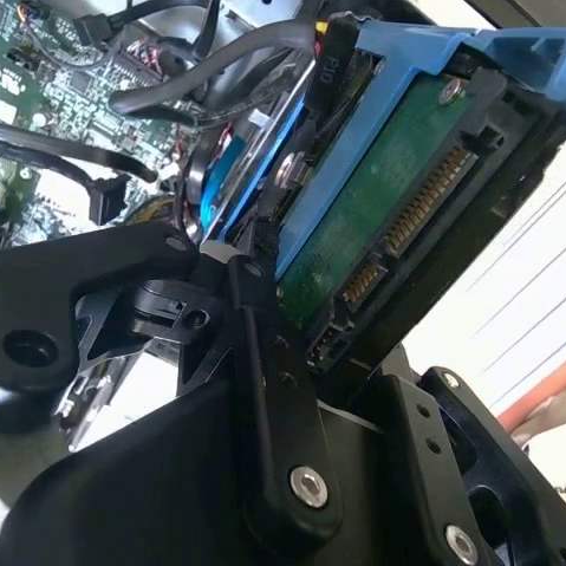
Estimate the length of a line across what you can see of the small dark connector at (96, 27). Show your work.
True size ≈ 1.8 cm
Endpoints: (78, 35), (109, 23)
Size in the image = sqrt((109 - 78)^2 + (35 - 23)^2) = 33 px
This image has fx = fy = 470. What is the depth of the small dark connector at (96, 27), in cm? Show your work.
Depth = focal length * true size / size in the image = 470 * 1.8 / 33 = 25.6 cm
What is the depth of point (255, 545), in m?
0.061
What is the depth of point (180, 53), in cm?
28.5
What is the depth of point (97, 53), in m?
0.291
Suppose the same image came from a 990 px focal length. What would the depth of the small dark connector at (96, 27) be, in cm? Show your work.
Depth = focal length * true size / size in the image = 990 * 1.8 / 33 = 54.0 cm
